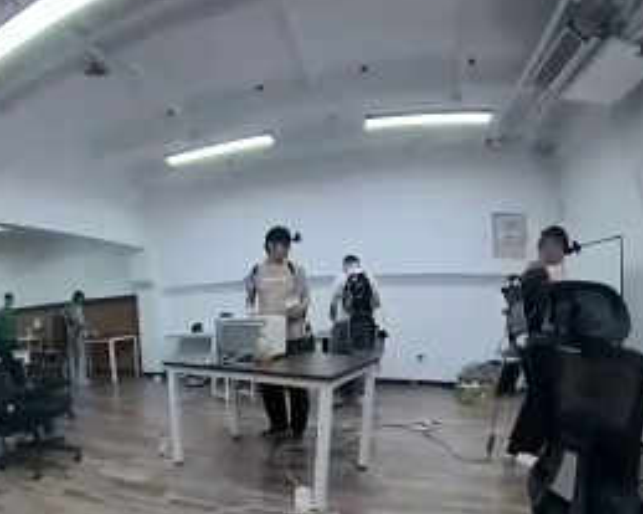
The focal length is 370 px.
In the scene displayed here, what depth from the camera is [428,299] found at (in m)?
5.371

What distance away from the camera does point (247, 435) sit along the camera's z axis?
2904 mm

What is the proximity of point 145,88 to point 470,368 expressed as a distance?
495.1 centimetres

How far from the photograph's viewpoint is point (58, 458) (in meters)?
2.017

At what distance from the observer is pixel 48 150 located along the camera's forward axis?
3.705 m

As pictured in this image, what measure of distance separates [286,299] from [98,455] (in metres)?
1.889

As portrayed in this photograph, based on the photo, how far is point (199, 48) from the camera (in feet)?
11.388

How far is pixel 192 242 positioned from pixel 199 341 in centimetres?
151.5

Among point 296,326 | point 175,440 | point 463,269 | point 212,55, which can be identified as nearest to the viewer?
point 175,440

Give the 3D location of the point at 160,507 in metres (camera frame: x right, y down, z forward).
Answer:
(-0.785, 1.329, 1.582)

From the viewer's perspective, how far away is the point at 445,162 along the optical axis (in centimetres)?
543.3

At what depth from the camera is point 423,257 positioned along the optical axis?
17.612ft

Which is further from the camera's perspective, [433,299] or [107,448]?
[433,299]

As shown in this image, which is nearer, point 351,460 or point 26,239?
point 351,460

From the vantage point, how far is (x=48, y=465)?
6.116 ft

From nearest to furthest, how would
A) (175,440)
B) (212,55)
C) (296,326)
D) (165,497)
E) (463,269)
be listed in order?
(165,497), (175,440), (296,326), (212,55), (463,269)

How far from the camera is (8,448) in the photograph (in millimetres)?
1979

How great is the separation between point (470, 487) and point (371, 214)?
376.6cm

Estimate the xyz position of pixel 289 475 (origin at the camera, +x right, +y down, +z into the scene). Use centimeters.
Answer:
(-12.2, 136.5, 218.5)

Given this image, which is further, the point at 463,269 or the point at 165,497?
the point at 463,269

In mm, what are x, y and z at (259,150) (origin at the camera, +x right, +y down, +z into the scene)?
(-762, -1444, 5310)

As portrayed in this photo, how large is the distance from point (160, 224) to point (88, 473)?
4.400m

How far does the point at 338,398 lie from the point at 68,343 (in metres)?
3.989
